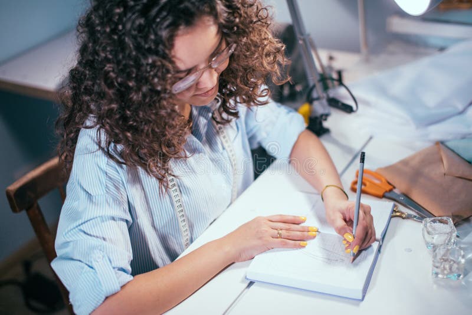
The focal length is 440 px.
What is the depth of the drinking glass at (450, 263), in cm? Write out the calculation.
Opposite edges: (448, 245), (448, 279)
True size across the line of sight ≈ 6.6 cm
Size in pixels = 279 - 245 = 34 px
Depth = focal length * true size / size in pixels = 440 * 6.6 / 34 = 85.4 cm
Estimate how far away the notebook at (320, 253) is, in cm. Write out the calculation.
Opposite edges: (246, 278), (393, 203)
True size across the line of sight ≈ 33.6 cm
Size in pixels = sqrt((393 - 246)^2 + (278 - 203)^2) = 165 px
Depth = focal length * true size / size in pixels = 440 * 33.6 / 165 = 89.6 cm
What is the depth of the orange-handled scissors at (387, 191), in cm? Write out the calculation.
Opposite edges: (350, 184), (434, 216)
True size across the line of sight ≈ 22.2 cm
Size in pixels = sqrt((434 - 350)^2 + (216 - 184)^2) = 90 px
Depth = focal length * true size / size in pixels = 440 * 22.2 / 90 = 108.5 cm
